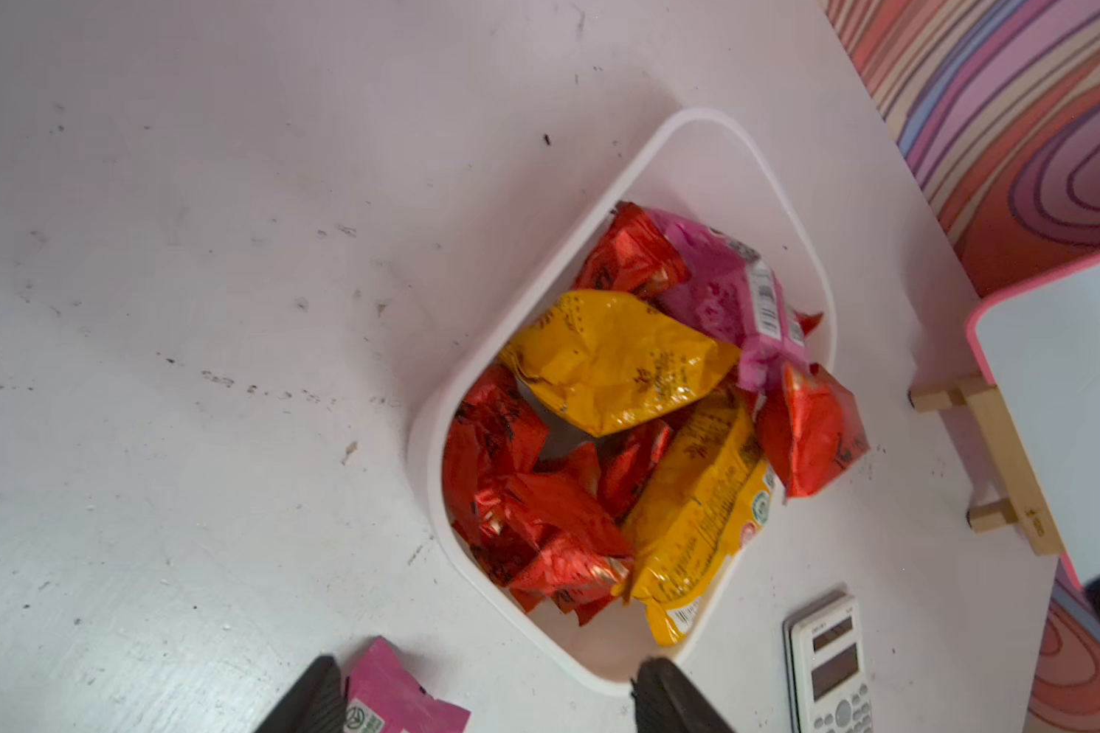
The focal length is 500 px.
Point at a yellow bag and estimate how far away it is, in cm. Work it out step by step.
Location: (704, 504)
Endpoints: (639, 600), (753, 431)
Apparent span = √((753 − 639)² + (600 − 431)²) = 204 px
True span ≈ 9.0 cm
Distance = focal length × true span ÷ apparent span = 500 × 9.0 ÷ 204 = 22.1 cm
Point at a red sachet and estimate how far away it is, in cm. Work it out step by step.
Location: (808, 421)
Endpoints: (782, 376), (837, 475)
Apparent span = √((837 − 782)² + (475 − 376)²) = 113 px
True span ≈ 5.1 cm
Distance = focal length × true span ÷ apparent span = 500 × 5.1 ÷ 113 = 22.6 cm
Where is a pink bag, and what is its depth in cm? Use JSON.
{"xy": [405, 728], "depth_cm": 20.1}
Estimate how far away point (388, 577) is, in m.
0.23
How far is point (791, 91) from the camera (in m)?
0.37
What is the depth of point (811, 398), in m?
0.21
